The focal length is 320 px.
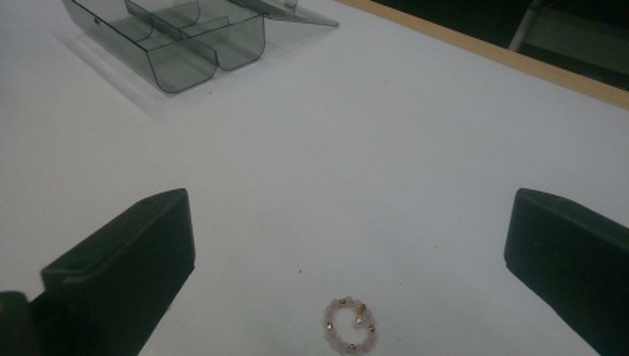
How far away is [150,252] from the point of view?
0.069 m

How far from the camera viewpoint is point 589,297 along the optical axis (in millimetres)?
66

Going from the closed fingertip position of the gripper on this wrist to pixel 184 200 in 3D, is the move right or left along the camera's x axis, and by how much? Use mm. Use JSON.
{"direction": "left", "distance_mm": 42}

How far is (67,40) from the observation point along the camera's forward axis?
1.165 feet

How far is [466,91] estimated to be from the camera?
33.3 centimetres

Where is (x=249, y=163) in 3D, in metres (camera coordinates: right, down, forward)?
(-0.048, -0.010, 0.241)

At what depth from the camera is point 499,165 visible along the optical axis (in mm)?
258

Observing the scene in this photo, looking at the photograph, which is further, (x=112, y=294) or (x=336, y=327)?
(x=336, y=327)

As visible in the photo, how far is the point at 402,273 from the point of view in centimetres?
18.7

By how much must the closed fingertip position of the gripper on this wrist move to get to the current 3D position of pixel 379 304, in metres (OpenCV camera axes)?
(0.026, 0.062, 0.061)

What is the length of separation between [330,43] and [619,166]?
0.305 meters

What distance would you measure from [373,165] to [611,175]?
0.637 ft

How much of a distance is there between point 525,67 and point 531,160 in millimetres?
206

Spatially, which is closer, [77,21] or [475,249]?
[475,249]

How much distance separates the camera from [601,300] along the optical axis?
6.4cm

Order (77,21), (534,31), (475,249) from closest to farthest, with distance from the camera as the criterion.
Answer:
(475,249) < (77,21) < (534,31)

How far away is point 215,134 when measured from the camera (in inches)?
10.29

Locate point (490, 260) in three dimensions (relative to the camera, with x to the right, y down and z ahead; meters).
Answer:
(0.108, 0.051, 0.197)

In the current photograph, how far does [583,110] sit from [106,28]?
1.529 ft

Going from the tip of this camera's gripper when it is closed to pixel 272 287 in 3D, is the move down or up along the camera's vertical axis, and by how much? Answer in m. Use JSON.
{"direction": "down", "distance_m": 0.053}

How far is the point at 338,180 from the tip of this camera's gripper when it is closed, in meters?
0.123

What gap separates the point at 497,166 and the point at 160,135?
270 millimetres

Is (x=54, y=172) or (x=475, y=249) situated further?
(x=54, y=172)

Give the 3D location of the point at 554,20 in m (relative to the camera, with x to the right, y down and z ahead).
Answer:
(1.047, -0.689, 1.396)

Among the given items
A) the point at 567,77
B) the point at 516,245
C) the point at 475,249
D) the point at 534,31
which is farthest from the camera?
the point at 534,31

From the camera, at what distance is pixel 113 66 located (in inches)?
12.76
